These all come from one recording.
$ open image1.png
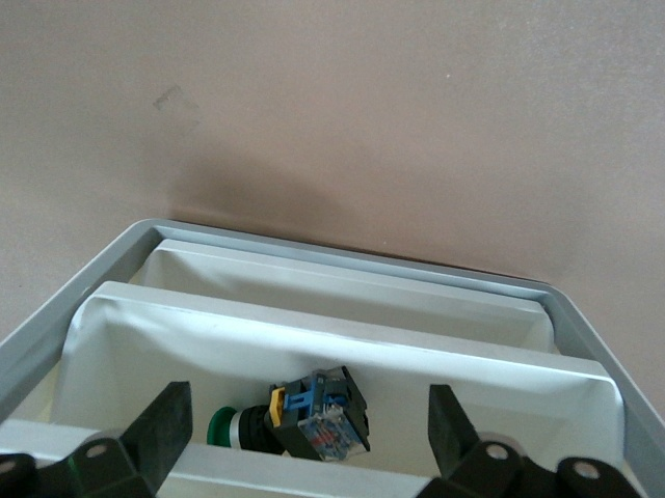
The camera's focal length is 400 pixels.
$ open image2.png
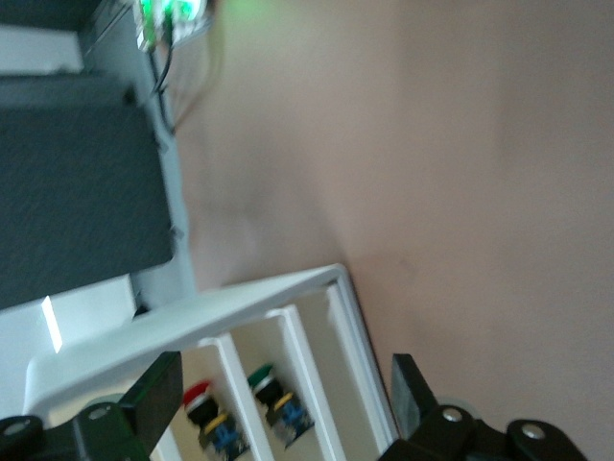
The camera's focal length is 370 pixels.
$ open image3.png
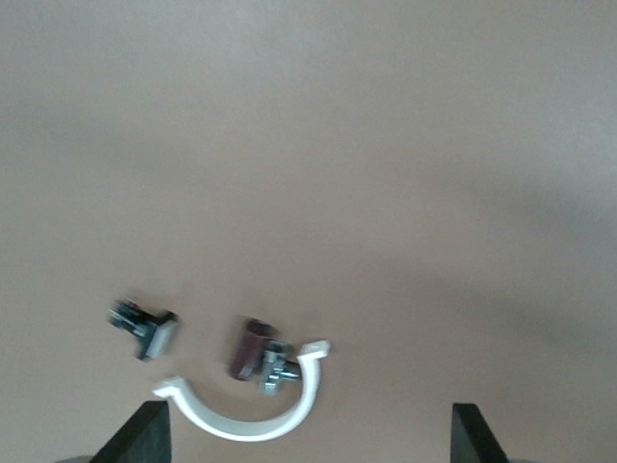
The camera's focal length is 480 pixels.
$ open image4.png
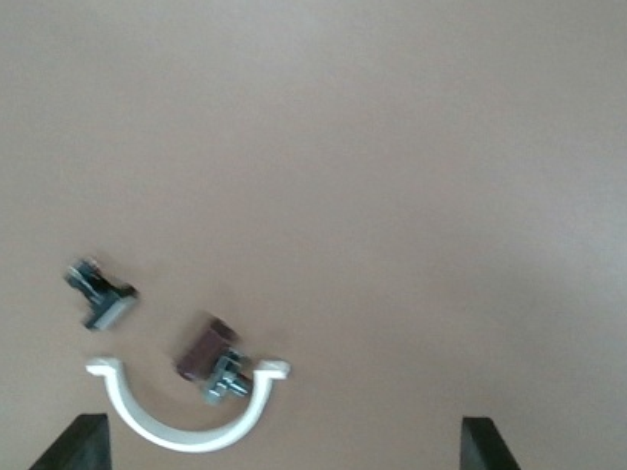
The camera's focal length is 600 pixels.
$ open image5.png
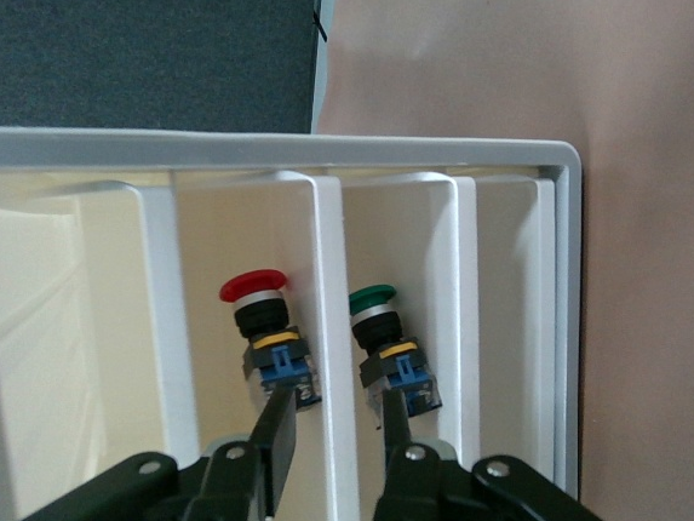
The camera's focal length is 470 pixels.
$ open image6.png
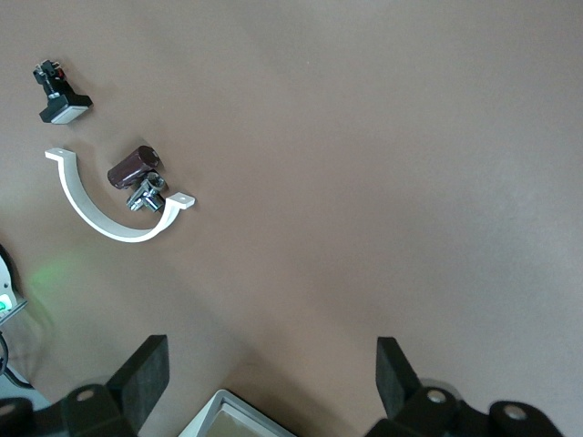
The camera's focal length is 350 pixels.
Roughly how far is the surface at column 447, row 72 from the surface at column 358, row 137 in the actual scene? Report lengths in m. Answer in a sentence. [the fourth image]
The estimated distance from the surface at column 358, row 137 to the surface at column 447, row 72 is 0.098 m.

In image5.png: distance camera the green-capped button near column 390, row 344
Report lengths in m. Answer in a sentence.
The distance from the camera to the green-capped button near column 390, row 344 comes out to 0.262 m.

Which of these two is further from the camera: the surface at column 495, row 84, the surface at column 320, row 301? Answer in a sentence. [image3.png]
Between the surface at column 495, row 84 and the surface at column 320, row 301, the object deeper in the scene is the surface at column 320, row 301.

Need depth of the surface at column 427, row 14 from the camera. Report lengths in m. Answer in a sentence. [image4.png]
The surface at column 427, row 14 has a depth from the camera of 0.522 m.

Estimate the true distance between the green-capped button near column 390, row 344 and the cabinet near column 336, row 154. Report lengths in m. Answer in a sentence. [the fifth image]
Taking depth into account, the green-capped button near column 390, row 344 and the cabinet near column 336, row 154 are 0.117 m apart.

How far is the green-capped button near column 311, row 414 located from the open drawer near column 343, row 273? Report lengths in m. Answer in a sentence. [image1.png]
The straight-line distance between the green-capped button near column 311, row 414 and the open drawer near column 343, row 273 is 0.093 m.

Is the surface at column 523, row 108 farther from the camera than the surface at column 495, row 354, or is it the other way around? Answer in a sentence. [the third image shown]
Seen from the camera, of the surface at column 523, row 108 and the surface at column 495, row 354 the further one is the surface at column 495, row 354.

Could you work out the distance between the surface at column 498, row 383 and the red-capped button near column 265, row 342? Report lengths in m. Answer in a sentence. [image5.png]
Measured point to point, the surface at column 498, row 383 and the red-capped button near column 265, row 342 are 0.138 m apart.

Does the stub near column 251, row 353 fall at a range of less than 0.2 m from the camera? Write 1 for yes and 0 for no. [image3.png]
0

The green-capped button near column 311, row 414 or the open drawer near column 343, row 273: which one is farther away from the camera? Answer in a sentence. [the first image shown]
Of the green-capped button near column 311, row 414 and the open drawer near column 343, row 273, the one sitting further away is the open drawer.

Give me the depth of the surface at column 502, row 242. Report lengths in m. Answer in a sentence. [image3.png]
The surface at column 502, row 242 sits 0.453 m from the camera.

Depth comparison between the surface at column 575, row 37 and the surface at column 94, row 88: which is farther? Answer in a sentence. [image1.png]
Of the surface at column 575, row 37 and the surface at column 94, row 88, the more distant from the viewpoint is the surface at column 94, row 88.

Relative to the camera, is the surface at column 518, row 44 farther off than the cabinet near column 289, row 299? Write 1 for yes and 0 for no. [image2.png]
0

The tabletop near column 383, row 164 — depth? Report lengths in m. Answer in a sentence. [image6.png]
The tabletop near column 383, row 164 appears at a camera distance of 0.367 m.

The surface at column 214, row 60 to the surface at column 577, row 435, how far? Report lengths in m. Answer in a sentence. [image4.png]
In the real scene, the surface at column 214, row 60 and the surface at column 577, row 435 are separated by 0.507 m, point to point.

